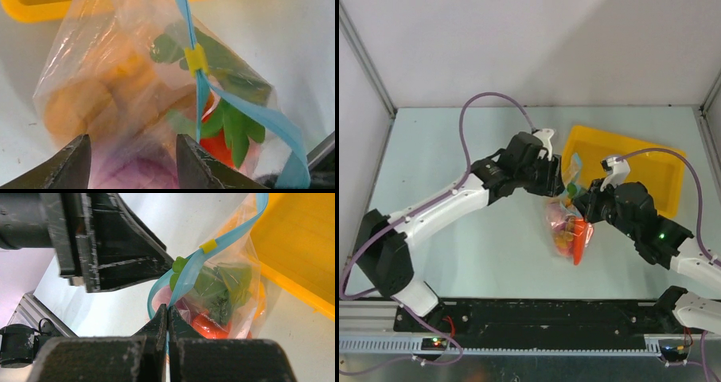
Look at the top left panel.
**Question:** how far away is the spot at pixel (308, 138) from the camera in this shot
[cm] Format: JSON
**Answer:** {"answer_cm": 46.4}

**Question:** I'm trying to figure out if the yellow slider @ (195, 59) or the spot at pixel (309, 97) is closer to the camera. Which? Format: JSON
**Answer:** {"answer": "yellow slider @ (195, 59)"}

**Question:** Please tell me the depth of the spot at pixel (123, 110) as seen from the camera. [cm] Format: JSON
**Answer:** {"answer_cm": 18.9}

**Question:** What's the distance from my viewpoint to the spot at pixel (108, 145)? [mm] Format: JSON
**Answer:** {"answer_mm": 187}

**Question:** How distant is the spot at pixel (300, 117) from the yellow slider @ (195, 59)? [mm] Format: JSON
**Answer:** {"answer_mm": 350}

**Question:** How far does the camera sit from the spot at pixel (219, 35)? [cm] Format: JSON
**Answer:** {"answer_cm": 38.3}

